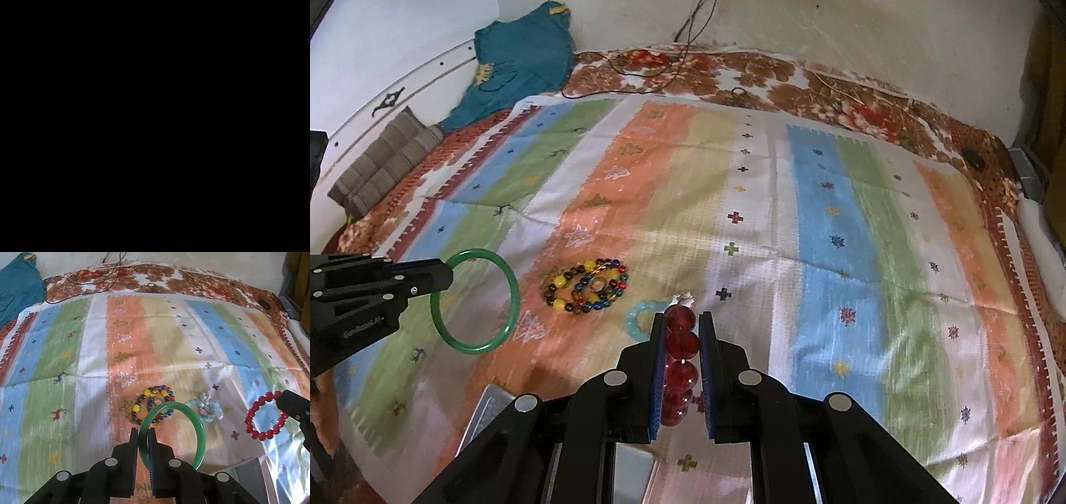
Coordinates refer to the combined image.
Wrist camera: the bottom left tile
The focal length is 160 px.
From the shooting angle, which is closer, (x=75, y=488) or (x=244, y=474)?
(x=75, y=488)

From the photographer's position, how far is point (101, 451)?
0.698ft

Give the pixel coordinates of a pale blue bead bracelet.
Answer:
(205,409)

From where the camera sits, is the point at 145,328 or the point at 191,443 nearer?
the point at 191,443

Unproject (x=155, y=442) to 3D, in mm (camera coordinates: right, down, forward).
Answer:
(0, 42, 96)

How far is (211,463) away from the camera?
9.00 inches

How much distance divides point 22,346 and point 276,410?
0.75 metres

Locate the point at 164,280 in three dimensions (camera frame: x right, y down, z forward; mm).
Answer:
(57, -500, 682)

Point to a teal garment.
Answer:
[10,289]

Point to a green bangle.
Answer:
(200, 431)

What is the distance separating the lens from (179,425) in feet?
0.88

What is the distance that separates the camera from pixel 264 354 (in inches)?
18.13

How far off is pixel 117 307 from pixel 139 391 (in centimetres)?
33.4

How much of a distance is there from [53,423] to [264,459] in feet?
1.35

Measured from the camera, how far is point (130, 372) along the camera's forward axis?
0.33 metres

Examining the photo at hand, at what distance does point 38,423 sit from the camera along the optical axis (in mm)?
221

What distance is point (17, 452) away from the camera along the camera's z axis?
17.5cm

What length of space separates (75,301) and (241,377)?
0.62 meters

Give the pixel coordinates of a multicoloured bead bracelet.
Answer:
[152, 405]

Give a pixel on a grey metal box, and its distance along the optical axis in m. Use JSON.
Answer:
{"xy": [251, 471], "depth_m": 0.177}

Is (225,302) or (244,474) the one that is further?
(225,302)

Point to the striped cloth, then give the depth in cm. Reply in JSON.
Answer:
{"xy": [58, 405], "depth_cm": 25.0}

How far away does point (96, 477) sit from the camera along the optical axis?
5.7 centimetres
